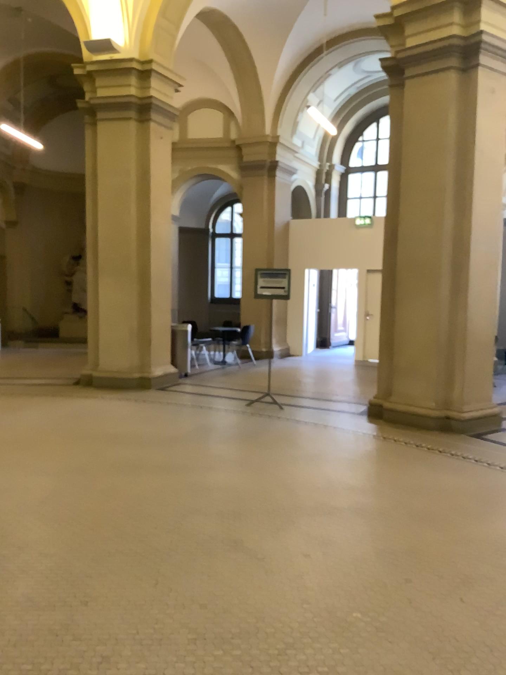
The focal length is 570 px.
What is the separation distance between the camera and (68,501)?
158 inches

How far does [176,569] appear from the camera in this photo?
312 cm

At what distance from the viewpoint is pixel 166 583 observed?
2.98m

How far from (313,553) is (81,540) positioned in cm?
140

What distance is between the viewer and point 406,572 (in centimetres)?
315

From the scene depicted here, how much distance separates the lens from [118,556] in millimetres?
3248

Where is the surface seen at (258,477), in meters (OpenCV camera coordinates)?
(0.05, 1.19, 4.60)

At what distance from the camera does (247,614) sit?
8.93ft

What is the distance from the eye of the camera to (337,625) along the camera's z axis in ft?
8.69

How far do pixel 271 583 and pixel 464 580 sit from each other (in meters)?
1.05

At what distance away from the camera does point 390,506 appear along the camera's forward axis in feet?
13.4

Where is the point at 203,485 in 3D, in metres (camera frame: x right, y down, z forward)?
(-0.38, 1.20, 4.39)

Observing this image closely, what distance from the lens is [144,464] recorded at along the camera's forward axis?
4816 millimetres

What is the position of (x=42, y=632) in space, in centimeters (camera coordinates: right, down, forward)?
(-94, 136, 254)
